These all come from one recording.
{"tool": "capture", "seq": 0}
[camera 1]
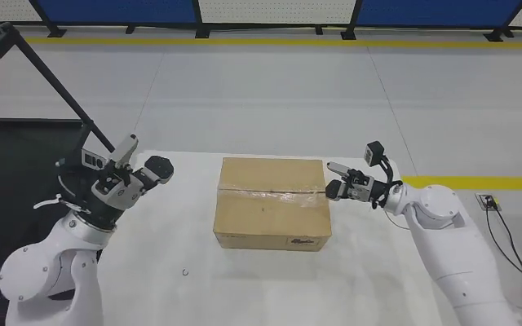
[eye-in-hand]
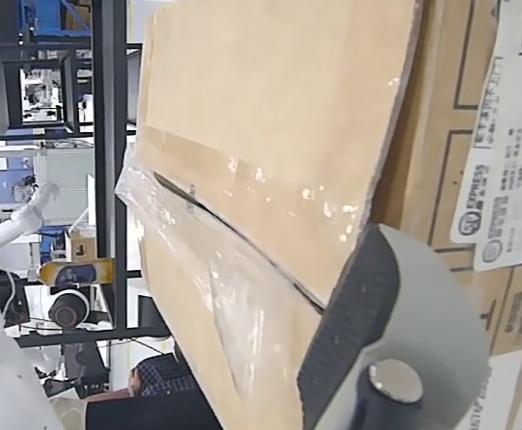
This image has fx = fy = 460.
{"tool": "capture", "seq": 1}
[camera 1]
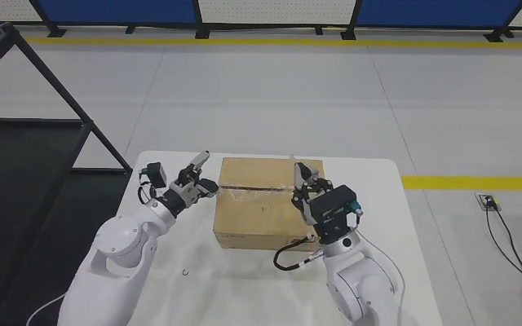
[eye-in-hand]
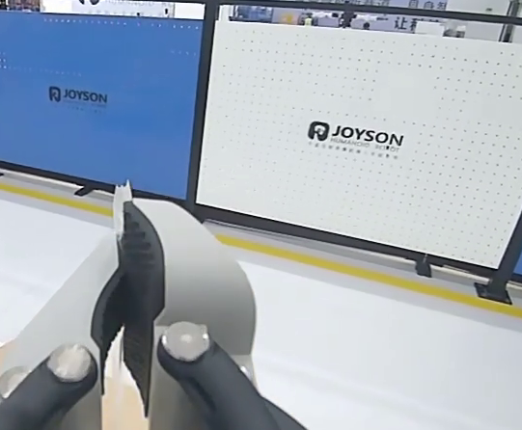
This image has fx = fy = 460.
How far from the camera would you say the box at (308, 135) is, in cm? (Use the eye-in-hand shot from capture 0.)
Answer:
Looking through the camera, the box at (308, 135) is about 15.8 centimeters away.
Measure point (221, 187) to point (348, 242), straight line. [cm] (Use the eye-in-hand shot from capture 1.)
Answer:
In the real scene, point (221, 187) and point (348, 242) are separated by 69.0 centimeters, point to point.
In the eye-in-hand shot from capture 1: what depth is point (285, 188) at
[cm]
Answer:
In camera coordinates, point (285, 188) has a depth of 246.2 centimeters.
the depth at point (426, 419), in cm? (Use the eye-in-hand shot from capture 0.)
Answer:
The camera's distance to point (426, 419) comes out to 8.4 centimeters.
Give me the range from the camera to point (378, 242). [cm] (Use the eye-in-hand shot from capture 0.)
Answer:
The camera is separated from point (378, 242) by 10.3 centimeters.
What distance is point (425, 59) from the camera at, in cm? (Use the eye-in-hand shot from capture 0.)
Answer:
The depth of point (425, 59) is 12.7 centimeters.
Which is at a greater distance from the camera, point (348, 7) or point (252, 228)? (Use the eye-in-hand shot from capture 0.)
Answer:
Comparing point (348, 7) with point (252, 228), the object at greater depth is point (252, 228).
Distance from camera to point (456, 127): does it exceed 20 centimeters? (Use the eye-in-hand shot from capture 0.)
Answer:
No
